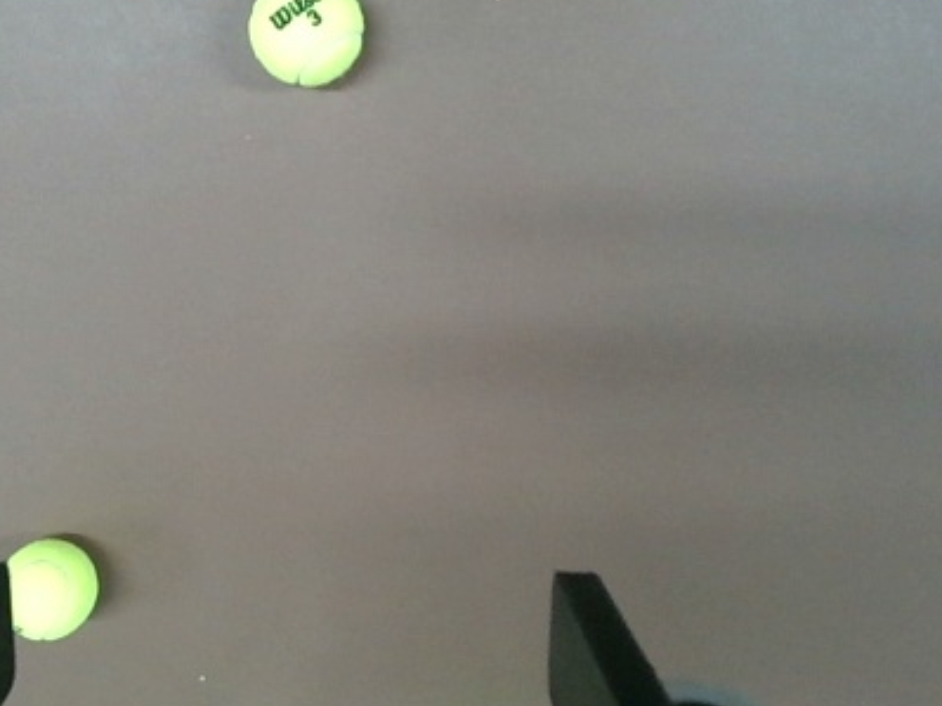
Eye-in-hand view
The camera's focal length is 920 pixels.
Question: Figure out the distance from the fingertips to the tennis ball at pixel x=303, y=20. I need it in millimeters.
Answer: Around 417 millimeters, I'd say.

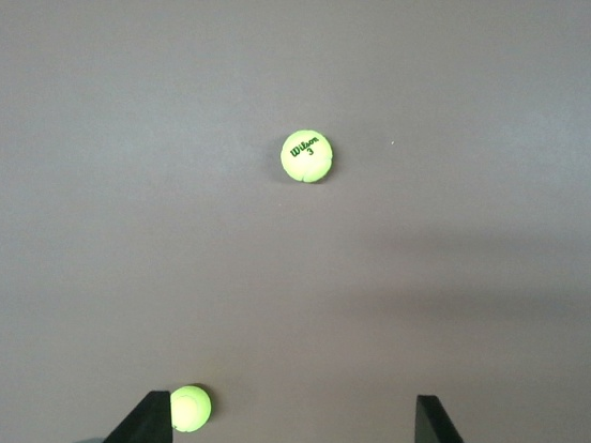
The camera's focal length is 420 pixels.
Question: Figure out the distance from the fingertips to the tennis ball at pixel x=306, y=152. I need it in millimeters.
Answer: Around 419 millimeters, I'd say.

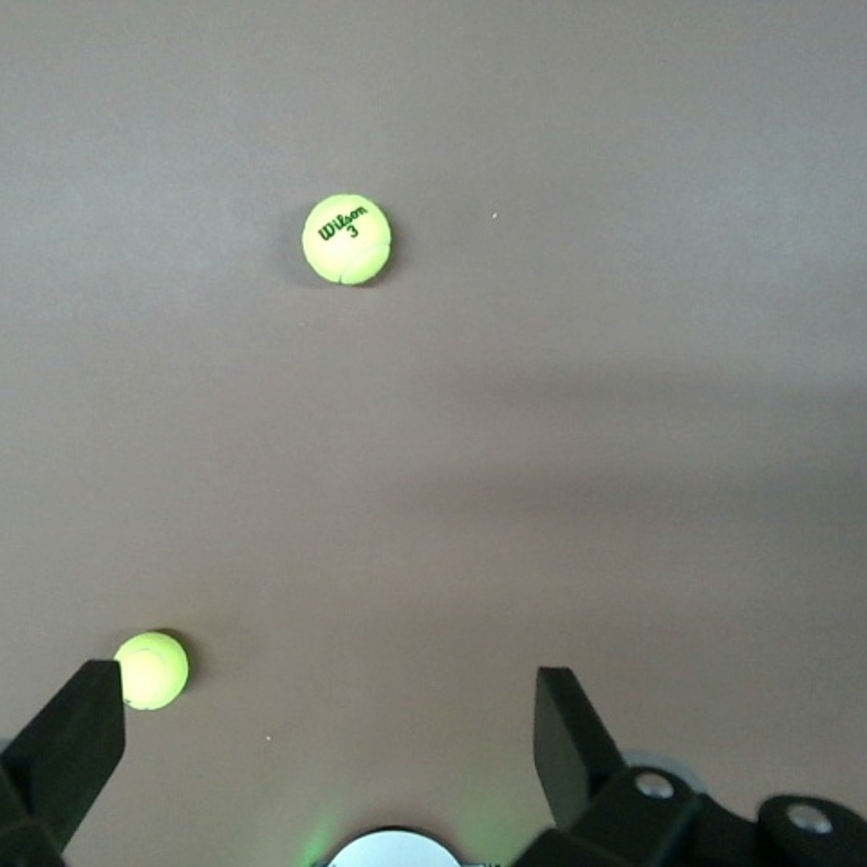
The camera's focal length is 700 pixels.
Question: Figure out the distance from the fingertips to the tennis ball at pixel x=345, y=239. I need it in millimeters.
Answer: Around 416 millimeters, I'd say.

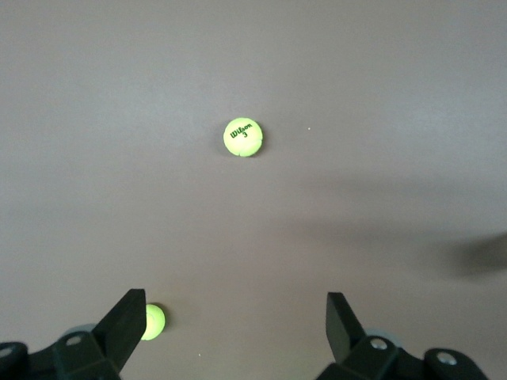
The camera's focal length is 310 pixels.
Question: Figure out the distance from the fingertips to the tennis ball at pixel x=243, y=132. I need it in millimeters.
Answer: Around 394 millimeters, I'd say.

